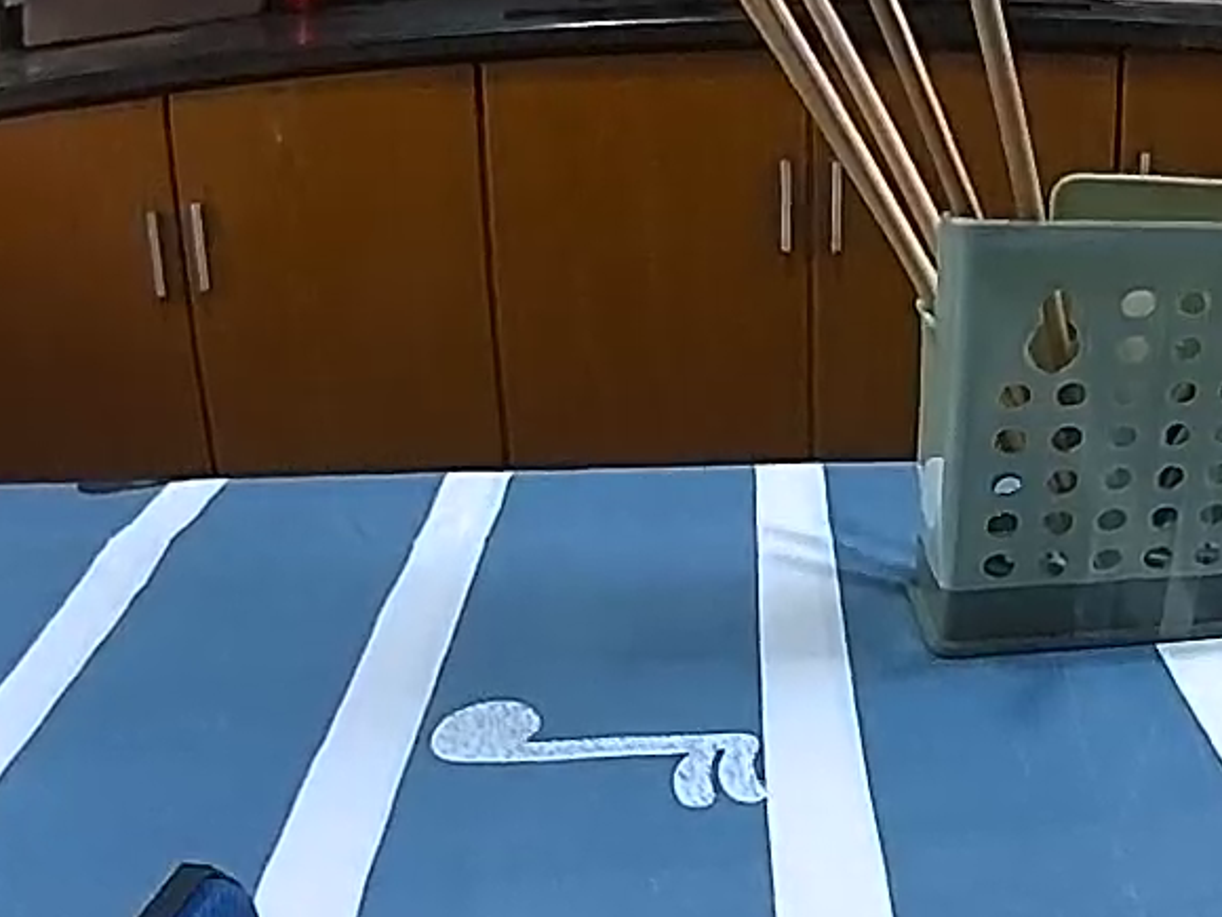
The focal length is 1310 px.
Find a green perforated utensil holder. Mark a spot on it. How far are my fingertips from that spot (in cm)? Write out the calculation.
Where the fingertips would meet: pixel (800, 834), depth ≈ 13.1 cm
Green perforated utensil holder: pixel (1128, 357), depth ≈ 38.4 cm
Ahead = object depth − fingertip depth = 38.4 − 13.1 = 25.3 cm
Right of the fingertips ≈ 9.8 cm
Down from the fingertips ≈ -7.6 cm
Straight-line distance = √(ahead² + right² + down²) = √(25.3² + 9.8² + (-7.6)²) = 28.2 cm
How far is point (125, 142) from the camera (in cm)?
136.1
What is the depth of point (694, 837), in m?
0.335
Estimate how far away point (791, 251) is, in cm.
153.2
